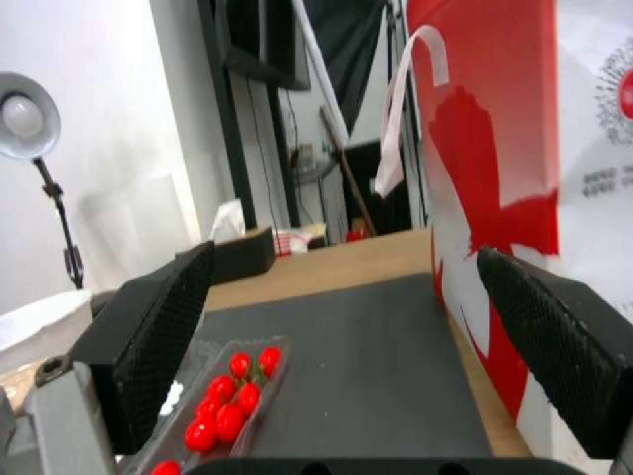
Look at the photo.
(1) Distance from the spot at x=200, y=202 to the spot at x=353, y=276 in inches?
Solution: 20 inches
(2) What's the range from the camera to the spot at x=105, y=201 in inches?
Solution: 36 inches
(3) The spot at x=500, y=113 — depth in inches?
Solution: 8 inches
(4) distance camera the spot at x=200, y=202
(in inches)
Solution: 36 inches
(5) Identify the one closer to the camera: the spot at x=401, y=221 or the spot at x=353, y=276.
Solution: the spot at x=353, y=276
